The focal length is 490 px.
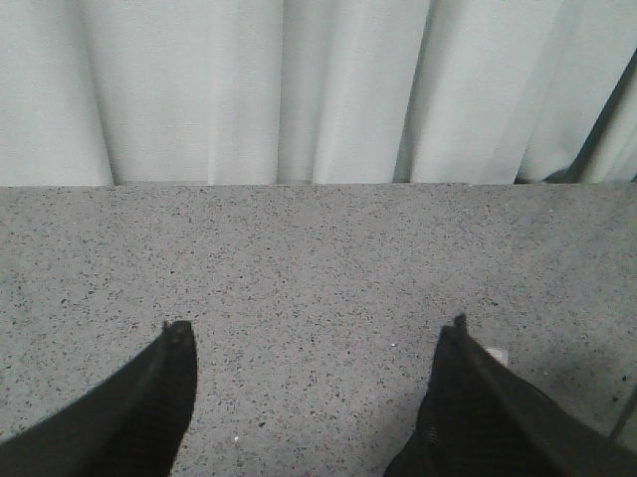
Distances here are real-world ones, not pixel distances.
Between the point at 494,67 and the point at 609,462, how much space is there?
449 mm

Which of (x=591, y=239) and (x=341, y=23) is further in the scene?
(x=591, y=239)

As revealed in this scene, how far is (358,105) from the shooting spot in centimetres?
46.2

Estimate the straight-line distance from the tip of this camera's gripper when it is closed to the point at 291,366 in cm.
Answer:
26.1

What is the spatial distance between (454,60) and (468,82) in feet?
0.088

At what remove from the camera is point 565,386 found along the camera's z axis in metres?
0.391

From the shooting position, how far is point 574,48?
0.505 metres

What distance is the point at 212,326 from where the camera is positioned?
0.378 metres

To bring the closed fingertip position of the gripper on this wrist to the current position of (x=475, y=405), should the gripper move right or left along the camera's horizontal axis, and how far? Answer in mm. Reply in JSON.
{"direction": "right", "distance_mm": 29}

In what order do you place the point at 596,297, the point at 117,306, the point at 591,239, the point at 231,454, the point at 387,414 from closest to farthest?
the point at 231,454, the point at 387,414, the point at 117,306, the point at 596,297, the point at 591,239

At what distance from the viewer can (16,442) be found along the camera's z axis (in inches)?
2.61

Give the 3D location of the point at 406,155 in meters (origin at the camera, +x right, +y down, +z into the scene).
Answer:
(0.099, -0.071, 0.553)

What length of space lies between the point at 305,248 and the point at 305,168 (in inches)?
4.46

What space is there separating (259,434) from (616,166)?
543mm

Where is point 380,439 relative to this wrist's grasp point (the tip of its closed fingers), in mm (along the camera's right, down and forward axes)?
(42, 117, 220)

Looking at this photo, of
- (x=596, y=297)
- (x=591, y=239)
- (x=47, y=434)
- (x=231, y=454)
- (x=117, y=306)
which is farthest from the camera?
(x=591, y=239)

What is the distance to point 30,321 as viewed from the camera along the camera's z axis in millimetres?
357

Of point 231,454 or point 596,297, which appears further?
point 596,297

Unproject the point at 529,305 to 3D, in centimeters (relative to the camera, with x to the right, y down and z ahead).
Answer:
(19.0, 7.9, 44.7)

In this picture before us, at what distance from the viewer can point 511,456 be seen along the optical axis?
0.077 metres

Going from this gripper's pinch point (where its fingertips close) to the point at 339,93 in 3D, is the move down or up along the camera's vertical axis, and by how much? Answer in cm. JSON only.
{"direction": "up", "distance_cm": 14.8}

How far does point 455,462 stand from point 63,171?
0.443 metres

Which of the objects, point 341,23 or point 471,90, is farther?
point 471,90

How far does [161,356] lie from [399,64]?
0.405m

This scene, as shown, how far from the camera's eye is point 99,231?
0.427 metres

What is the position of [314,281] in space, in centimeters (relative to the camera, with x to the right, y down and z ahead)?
(-0.4, 5.5, 42.6)

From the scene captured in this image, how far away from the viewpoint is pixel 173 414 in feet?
0.315
